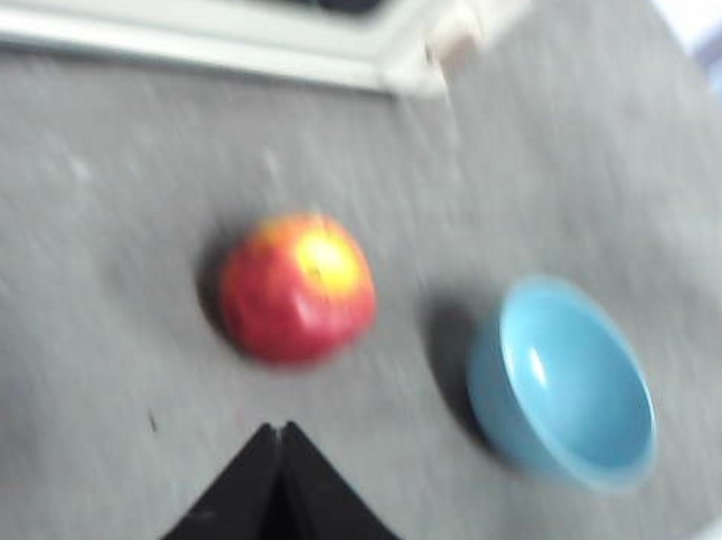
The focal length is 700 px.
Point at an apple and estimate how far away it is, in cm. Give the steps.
Location: (298, 287)
Edges: (220, 313), (369, 268)
Size in pixels = sqrt((369 - 220)^2 + (313 - 268)^2) = 156 px
Real size ≈ 7.8 cm
Distance from the camera = focal length * real size / size in pixels = 700 * 7.8 / 156 = 35.0 cm
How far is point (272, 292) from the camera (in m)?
0.32
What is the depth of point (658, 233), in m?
0.68
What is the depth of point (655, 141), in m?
0.79
